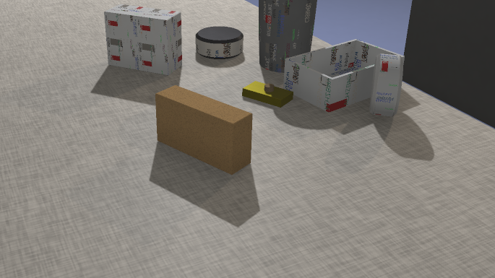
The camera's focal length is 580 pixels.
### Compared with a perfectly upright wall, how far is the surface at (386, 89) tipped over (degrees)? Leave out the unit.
14

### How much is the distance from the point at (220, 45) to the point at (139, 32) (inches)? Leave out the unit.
5.7

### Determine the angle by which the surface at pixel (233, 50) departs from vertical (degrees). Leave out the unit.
0

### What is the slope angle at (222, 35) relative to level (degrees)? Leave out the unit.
0

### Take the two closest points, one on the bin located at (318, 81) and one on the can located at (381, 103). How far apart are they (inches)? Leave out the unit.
0.2

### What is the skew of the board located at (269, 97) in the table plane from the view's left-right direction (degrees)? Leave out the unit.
34

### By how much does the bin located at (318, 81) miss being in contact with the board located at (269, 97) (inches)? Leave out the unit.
0.5

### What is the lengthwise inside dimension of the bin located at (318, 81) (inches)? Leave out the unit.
5.8

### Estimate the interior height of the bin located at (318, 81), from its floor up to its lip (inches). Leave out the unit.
1.8

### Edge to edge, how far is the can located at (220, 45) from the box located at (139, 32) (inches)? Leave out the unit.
2.0

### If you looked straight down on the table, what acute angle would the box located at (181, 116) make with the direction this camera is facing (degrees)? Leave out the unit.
53

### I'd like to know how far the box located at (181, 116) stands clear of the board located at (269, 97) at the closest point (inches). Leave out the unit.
5.7

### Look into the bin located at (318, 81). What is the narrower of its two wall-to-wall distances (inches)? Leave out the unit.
3.5

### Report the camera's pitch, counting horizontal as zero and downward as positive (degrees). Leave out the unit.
29

